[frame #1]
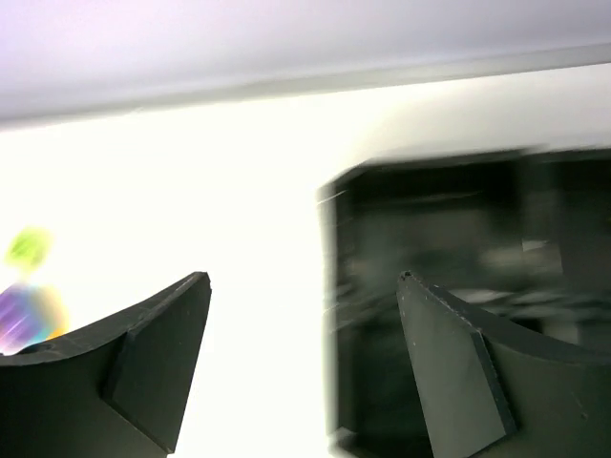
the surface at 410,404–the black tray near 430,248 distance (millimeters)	143
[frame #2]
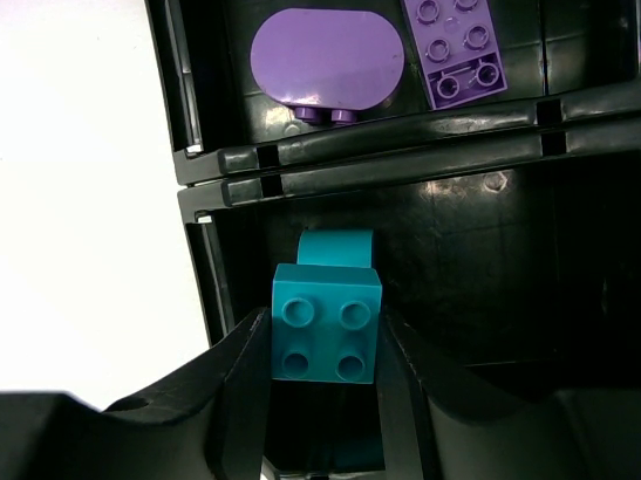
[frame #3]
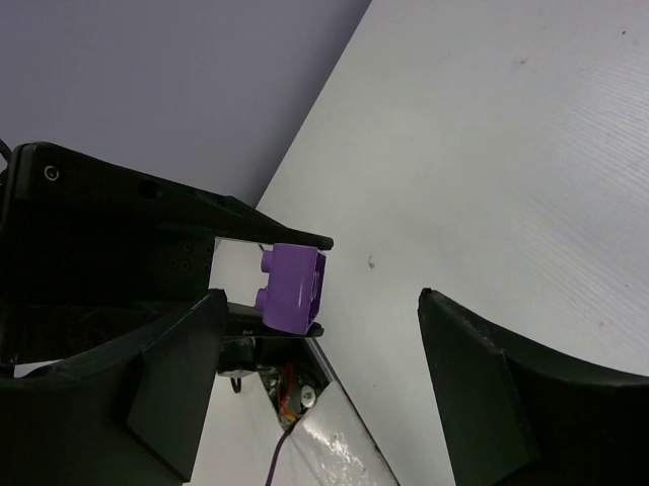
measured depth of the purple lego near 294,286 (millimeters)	148
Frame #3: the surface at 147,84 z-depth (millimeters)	557
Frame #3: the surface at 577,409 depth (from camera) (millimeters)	55
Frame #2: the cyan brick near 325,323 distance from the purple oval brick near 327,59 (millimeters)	110
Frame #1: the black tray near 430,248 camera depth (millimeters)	364
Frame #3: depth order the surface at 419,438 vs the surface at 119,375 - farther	surface at 419,438
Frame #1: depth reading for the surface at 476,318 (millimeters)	94
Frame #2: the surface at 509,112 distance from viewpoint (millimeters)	140
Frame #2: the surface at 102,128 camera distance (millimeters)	239
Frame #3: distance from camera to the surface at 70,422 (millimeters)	60
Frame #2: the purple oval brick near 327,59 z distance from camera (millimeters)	187
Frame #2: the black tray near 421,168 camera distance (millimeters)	146
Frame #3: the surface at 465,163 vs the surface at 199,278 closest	surface at 199,278
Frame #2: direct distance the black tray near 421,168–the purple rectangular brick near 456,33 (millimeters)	79
